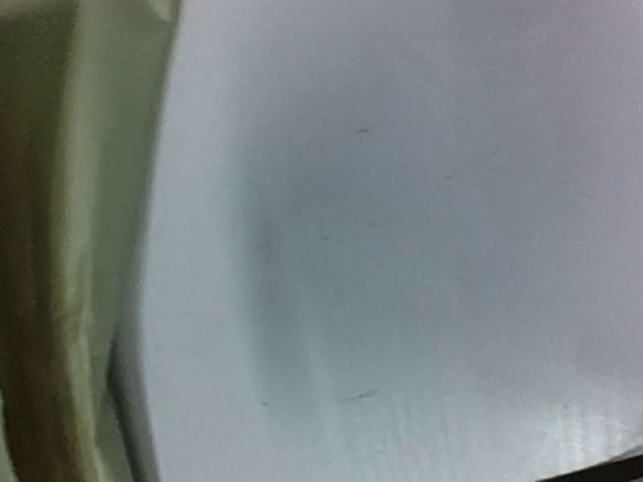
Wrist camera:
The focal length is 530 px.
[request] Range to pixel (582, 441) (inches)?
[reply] Roughly 4.9 in.
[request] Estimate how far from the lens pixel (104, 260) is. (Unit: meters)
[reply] Roughly 0.172 m.
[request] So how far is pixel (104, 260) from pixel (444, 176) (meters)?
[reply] Roughly 0.115 m.
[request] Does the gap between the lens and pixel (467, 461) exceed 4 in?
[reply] Yes.
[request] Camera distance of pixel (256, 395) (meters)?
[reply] Roughly 0.166 m.
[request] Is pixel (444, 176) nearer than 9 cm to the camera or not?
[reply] No.
